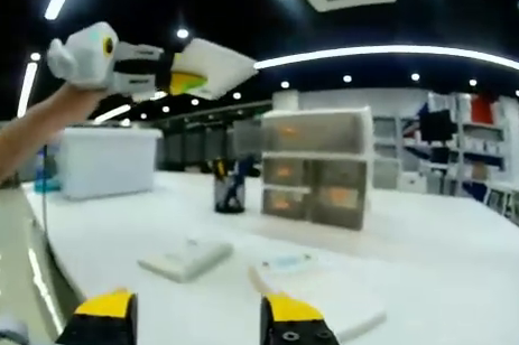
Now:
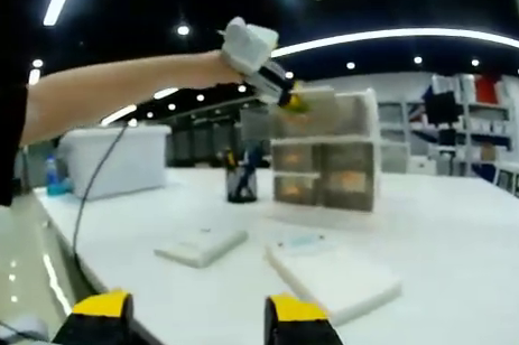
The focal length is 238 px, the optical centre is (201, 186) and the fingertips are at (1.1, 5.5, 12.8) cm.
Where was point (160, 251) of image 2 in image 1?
[143, 262]
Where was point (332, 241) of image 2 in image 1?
[318, 261]
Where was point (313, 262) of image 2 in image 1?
[298, 283]
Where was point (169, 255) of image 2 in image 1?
[152, 268]
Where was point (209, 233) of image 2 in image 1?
[194, 245]
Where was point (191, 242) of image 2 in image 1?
[175, 254]
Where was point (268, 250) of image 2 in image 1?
[252, 269]
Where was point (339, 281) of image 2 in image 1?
[326, 303]
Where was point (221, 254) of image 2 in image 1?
[205, 269]
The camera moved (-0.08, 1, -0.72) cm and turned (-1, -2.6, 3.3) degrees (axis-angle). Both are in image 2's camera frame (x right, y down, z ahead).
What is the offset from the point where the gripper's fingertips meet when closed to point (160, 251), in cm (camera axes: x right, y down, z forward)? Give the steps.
Same point in image 1: (143, 262)
Lens distortion: small
Corrected for the turn = (143, 262) rotated by (1, 2.6, -3.3) degrees = (159, 260)
Disparity in y = 260 − 251 = 9 px, too small to triangulate
Estimated depth ≈ 30.0 cm
Right of the camera ≈ -5.3 cm
Down from the camera ≈ 8.6 cm
Offset = (right, down, depth) − fingertips = (-5.3, 8.6, 30.0) − (1.1, 5.5, 12.8) = (-6.4, 3.1, 17.2) cm
Is that point where the fingertips would close? no
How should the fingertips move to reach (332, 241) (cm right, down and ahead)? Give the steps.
Same point in image 1: (318, 261)
Lens distortion: too large to triangulate
Estimated depth ≈ 25.2 cm
Right of the camera ≈ 15.8 cm
Down from the camera ≈ 6.7 cm
Offset = (right, down, depth) − fingertips = (15.8, 6.7, 25.2) − (1.1, 5.5, 12.8) = (14.7, 1.2, 12.4) cm
Is that point where the fingertips would close? no
